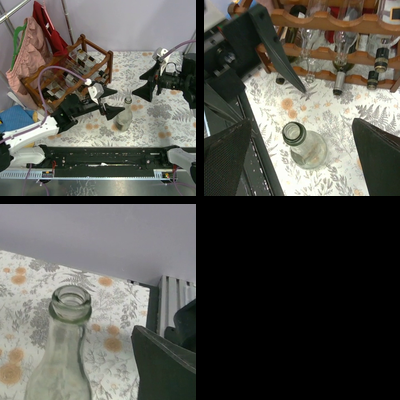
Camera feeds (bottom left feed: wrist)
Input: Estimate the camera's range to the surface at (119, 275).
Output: About 782 mm from the camera.
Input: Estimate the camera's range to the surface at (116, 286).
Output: About 686 mm from the camera.
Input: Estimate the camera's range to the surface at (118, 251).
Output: About 731 mm from the camera.
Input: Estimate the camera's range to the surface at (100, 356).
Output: About 504 mm from the camera.
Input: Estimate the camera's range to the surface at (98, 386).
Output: About 454 mm from the camera.
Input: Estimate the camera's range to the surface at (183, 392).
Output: About 92 mm from the camera.
